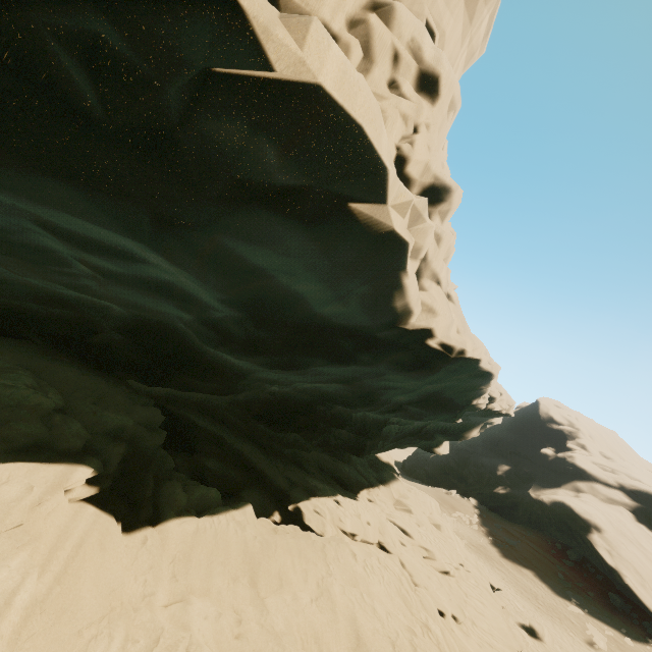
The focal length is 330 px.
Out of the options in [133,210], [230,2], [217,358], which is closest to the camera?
[230,2]

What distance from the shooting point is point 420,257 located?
6.49m

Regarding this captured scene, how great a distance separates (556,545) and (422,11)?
1905 inches

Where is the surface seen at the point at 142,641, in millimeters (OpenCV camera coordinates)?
(-2763, 4738, 4898)

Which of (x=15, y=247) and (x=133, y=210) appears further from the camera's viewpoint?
(x=15, y=247)

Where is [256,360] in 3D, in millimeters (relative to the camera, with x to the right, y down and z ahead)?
(-1702, 833, 7953)

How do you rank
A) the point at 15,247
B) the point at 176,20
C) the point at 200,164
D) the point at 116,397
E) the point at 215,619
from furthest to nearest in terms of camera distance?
1. the point at 116,397
2. the point at 215,619
3. the point at 15,247
4. the point at 200,164
5. the point at 176,20

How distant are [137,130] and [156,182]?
0.43 meters

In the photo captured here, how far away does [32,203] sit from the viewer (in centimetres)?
311

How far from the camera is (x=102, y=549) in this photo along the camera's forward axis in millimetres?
5426

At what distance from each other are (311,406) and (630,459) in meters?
59.5

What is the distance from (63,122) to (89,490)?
6062mm

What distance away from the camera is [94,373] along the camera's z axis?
30.5 feet

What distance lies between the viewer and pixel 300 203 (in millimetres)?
3131

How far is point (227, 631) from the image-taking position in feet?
18.7

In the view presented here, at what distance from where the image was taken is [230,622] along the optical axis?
19.4 ft

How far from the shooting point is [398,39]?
6.73 m

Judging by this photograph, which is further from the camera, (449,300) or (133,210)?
(449,300)

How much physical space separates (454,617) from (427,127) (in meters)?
15.6

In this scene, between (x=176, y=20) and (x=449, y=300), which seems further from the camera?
(x=449, y=300)

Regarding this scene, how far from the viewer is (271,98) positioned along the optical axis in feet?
7.53

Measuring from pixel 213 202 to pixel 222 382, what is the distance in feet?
27.5

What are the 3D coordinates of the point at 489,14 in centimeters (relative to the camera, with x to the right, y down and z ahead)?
(955, -1818, 1905)
